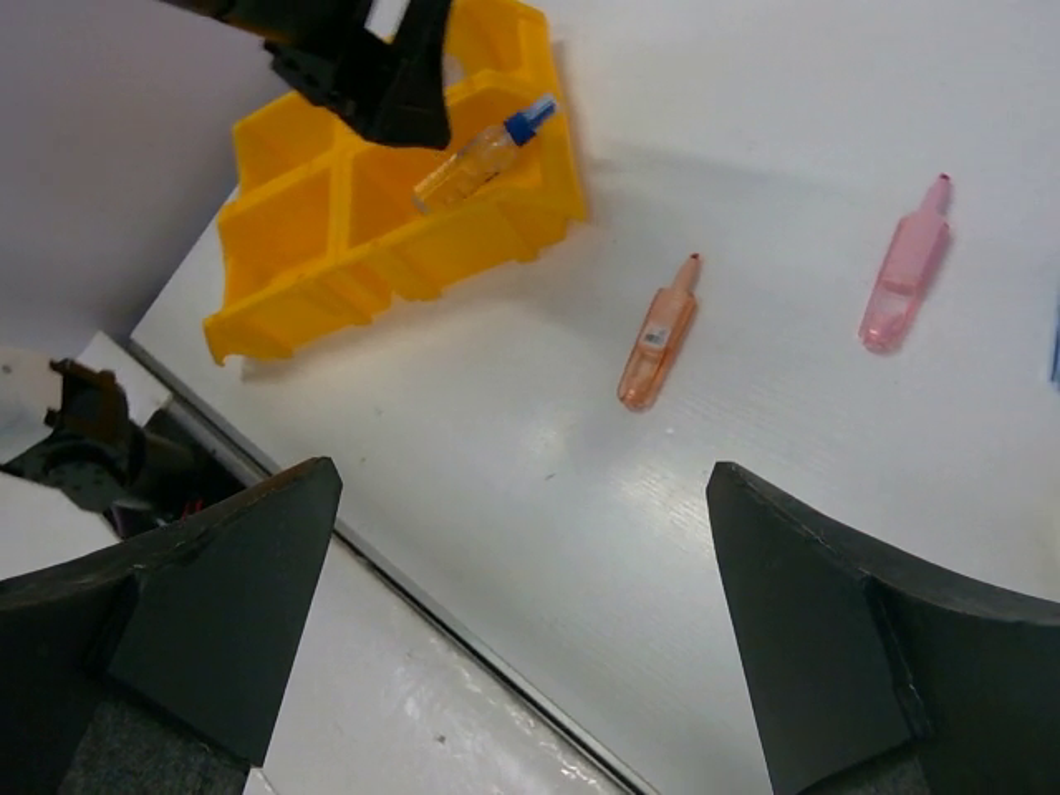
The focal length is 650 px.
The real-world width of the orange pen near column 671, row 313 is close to 3 centimeters.
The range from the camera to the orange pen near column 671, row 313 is 42 centimeters.
